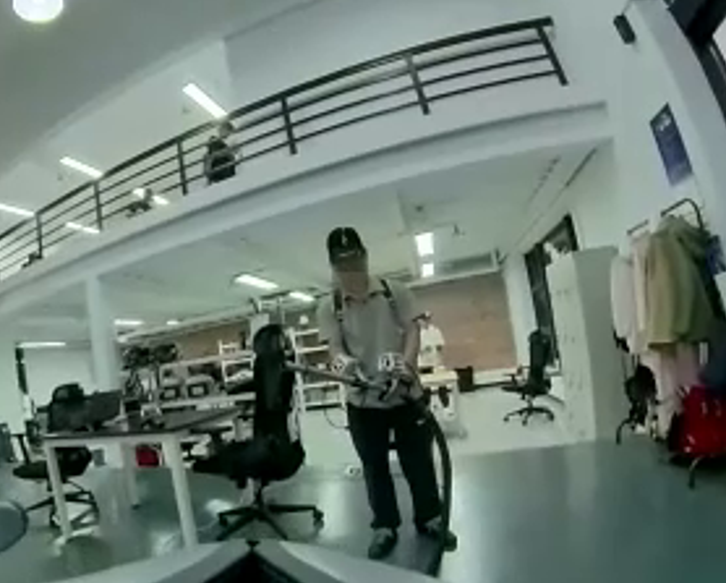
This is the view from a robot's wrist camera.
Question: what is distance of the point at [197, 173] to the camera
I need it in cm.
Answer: about 391.3 centimetres

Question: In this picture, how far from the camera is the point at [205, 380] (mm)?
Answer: about 3578 millimetres

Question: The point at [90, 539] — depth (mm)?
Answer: about 1740 millimetres

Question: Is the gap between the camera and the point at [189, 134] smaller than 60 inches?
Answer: no

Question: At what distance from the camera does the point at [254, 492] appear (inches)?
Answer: about 75.9 inches

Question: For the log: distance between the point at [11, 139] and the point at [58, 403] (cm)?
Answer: about 473.0 centimetres

